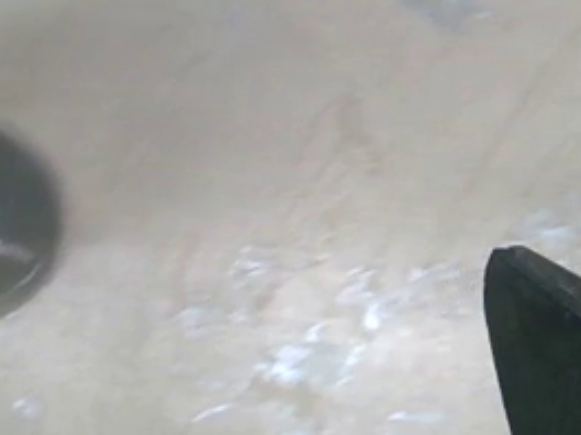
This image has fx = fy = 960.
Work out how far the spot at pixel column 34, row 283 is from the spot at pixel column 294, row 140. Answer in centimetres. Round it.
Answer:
13 cm.
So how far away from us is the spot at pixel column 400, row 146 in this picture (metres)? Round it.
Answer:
0.40 m.
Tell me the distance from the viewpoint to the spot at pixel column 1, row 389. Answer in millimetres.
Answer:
429 mm.
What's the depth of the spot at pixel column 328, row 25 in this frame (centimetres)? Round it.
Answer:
39 cm.
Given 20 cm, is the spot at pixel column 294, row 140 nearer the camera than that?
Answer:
No.
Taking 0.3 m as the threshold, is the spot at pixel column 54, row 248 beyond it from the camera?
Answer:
Yes.
